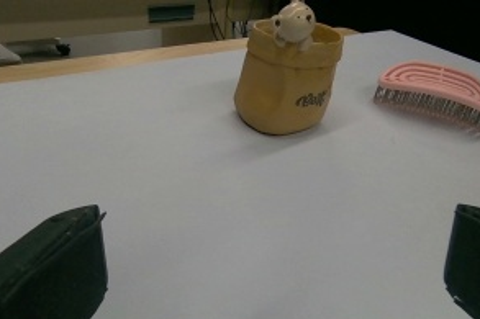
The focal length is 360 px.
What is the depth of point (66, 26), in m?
1.27
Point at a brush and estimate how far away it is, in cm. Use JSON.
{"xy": [425, 87], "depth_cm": 35.0}
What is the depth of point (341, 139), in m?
0.32
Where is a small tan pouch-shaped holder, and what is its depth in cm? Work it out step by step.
Pixel: (282, 97)
Opposite edges: (243, 66), (332, 88)
Apparent size = sqrt((332 - 243)**2 + (88 - 66)**2) = 92 px
Real size ~ 7.7 cm
Distance from the camera = focal length * real size / apparent size = 360 * 7.7 / 92 = 30.1 cm
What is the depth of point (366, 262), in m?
0.21
